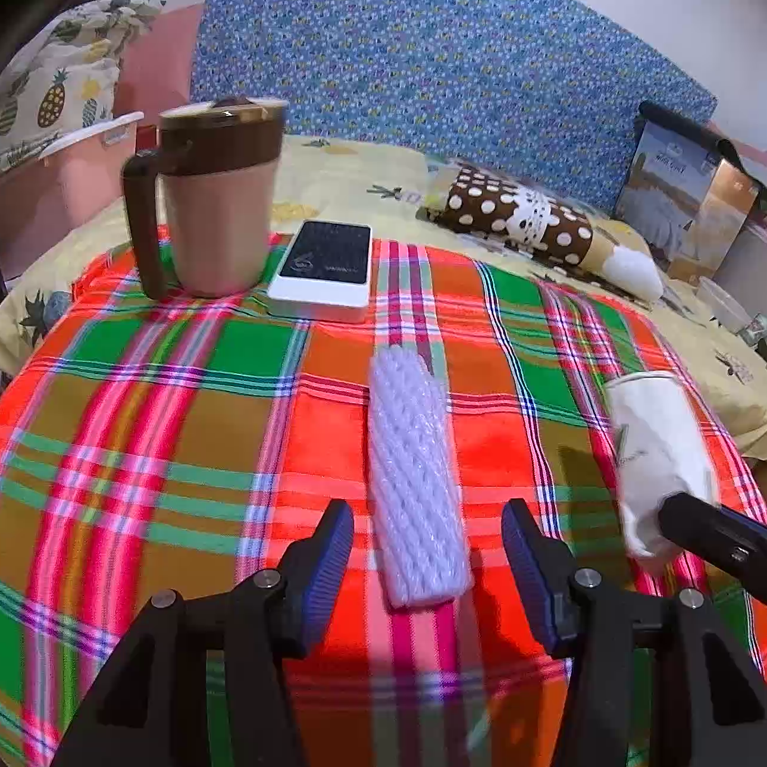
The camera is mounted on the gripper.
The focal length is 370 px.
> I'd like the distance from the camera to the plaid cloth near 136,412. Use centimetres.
13.9 cm
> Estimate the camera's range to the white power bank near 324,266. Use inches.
9.6 in
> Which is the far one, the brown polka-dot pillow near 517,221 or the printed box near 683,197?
The printed box
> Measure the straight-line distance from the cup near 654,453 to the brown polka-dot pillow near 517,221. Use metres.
0.575 m
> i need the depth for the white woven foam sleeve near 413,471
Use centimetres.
14.2 cm
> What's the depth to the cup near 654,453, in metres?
0.131 m
